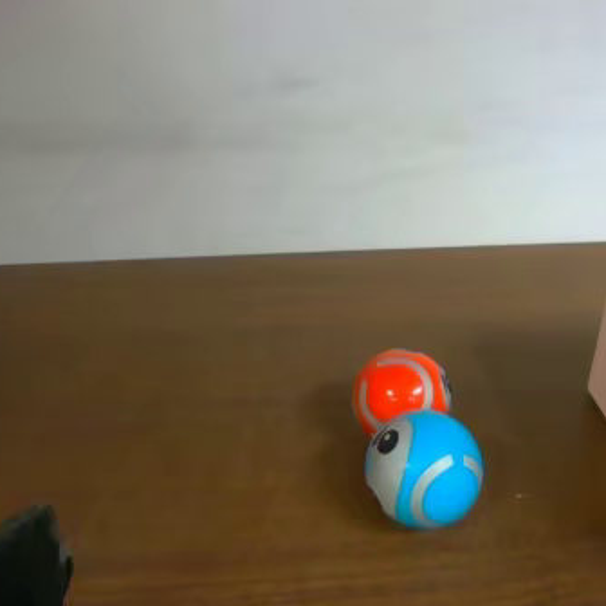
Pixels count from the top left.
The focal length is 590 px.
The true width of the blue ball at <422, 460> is 5.6 centimeters.
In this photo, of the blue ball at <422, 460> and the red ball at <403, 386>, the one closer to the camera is the blue ball.
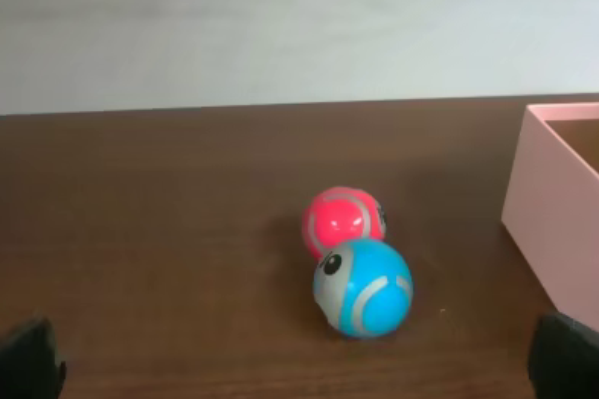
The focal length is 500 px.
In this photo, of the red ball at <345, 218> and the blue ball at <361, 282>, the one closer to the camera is the blue ball.
